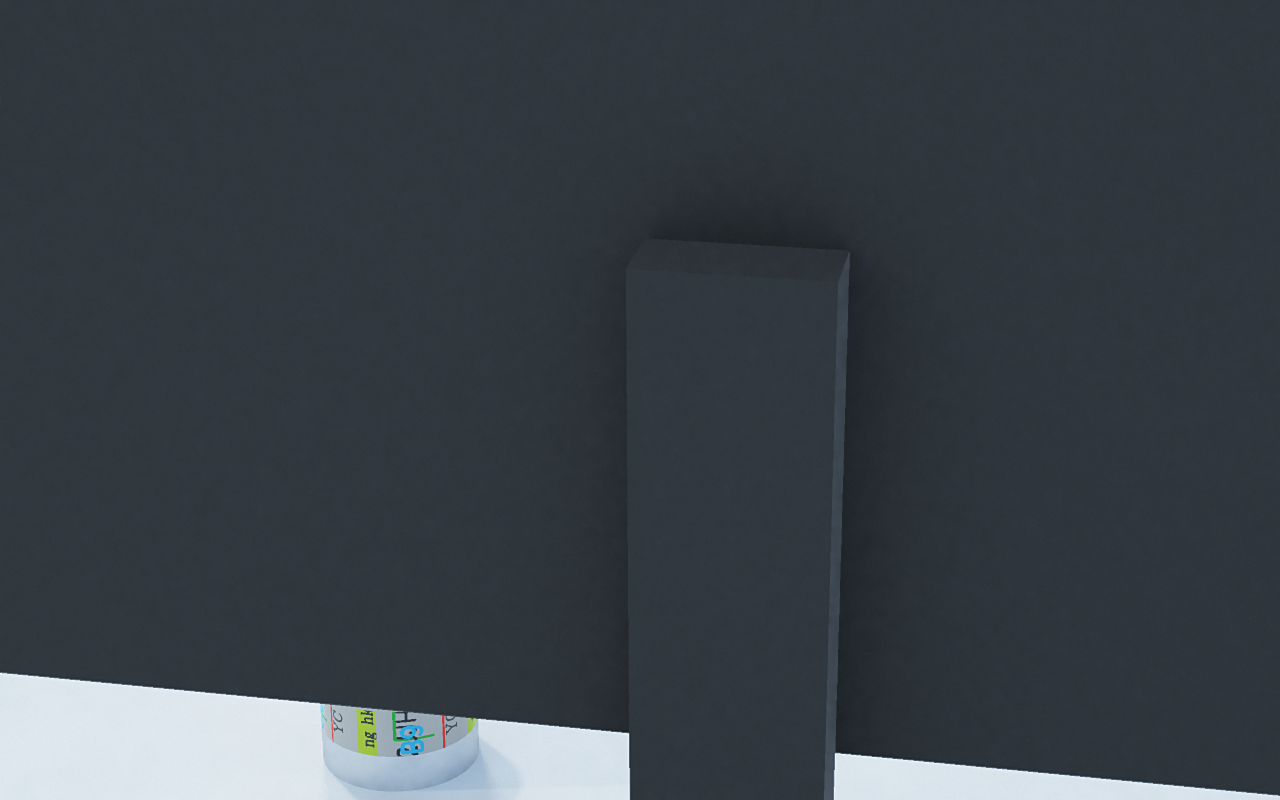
Estimate, in the real 3D scene, the distance from pixel [926, 623] to pixel [343, 156].
[A] 36 centimeters [B] 12 centimeters [C] 21 centimeters [D] 7 centimeters
[C]

what's the real distance pixel [523, 736] to pixel [335, 768]
[A] 5 centimeters [B] 8 centimeters
[B]

Estimate how far from the lens pixel [823, 471] is.
[A] 66 centimeters [B] 139 centimeters
[A]

Q: distance between pixel [1257, 761] and pixel [823, 471]?
[A] 3 centimeters [B] 15 centimeters [C] 2 centimeters [D] 7 centimeters
[B]

How far away from the viewer does pixel [343, 156] sit?
[A] 148 centimeters [B] 68 centimeters
[B]

Say the depth of pixel [926, 623].
[A] 40 centimeters [B] 70 centimeters
[B]

